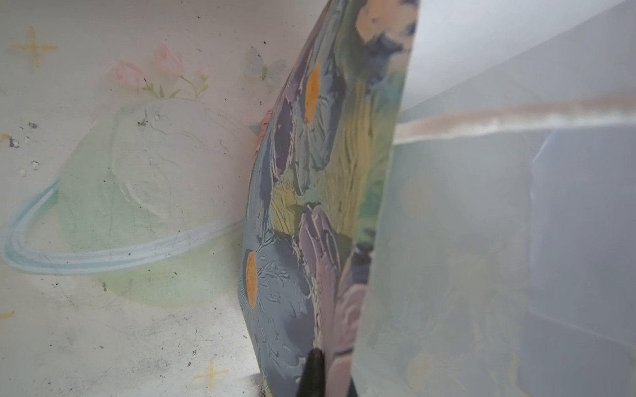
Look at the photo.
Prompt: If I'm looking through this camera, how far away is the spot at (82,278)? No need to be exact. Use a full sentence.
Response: The estimated depth of the spot at (82,278) from the camera is 26 centimeters.

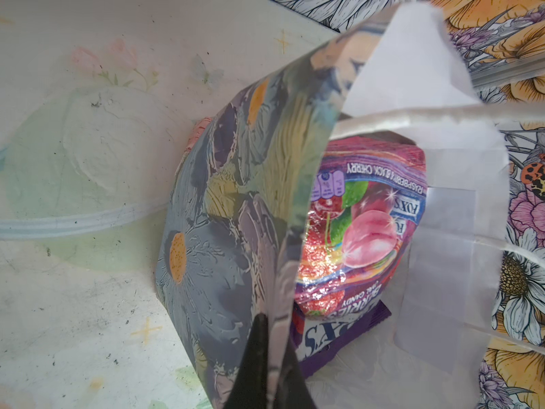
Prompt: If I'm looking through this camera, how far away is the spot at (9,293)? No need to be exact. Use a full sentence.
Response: The estimated depth of the spot at (9,293) from the camera is 21 centimeters.

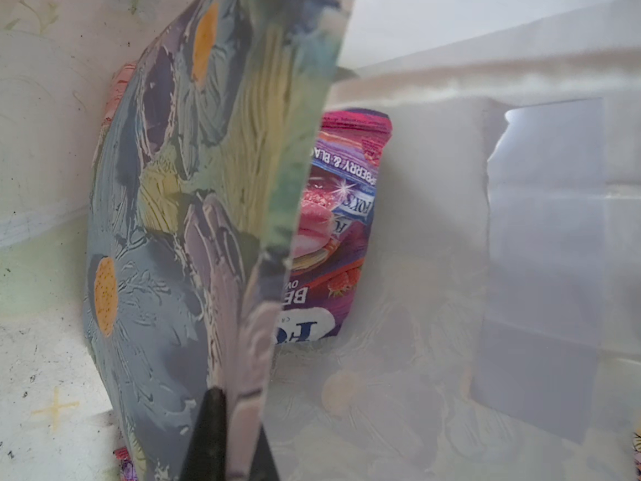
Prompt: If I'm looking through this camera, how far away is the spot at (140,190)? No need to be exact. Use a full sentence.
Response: The estimated depth of the spot at (140,190) from the camera is 11 centimeters.

